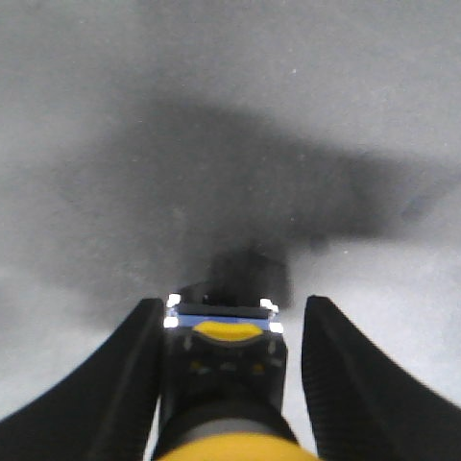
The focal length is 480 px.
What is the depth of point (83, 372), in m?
0.08
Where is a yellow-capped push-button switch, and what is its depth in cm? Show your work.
Position in the image: (222, 331)
Edges: (193, 329), (260, 334)
Span in pixels = sqrt((260 - 193)^2 + (334 - 329)^2) = 67 px
True span: about 1.5 cm
Distance = focal length * true span / span in pixels = 480 * 1.5 / 67 = 10.7 cm
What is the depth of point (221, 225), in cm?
14.5
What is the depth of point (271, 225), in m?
0.15
